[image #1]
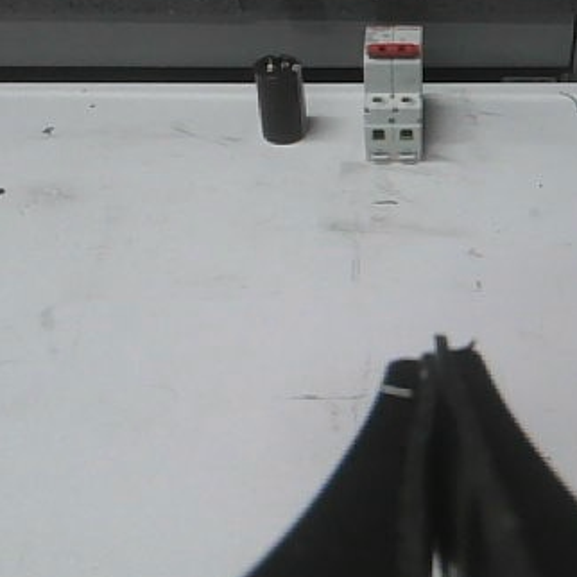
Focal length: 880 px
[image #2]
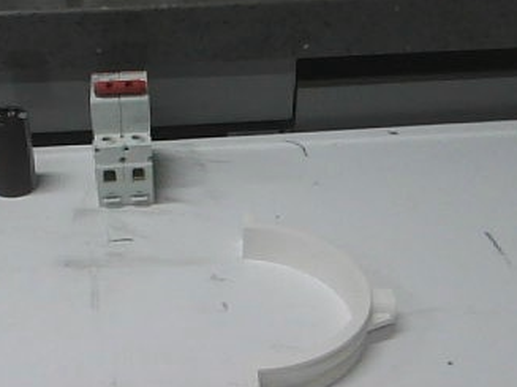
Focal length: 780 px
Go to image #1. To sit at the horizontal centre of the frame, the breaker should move left.
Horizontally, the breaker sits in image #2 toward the left.
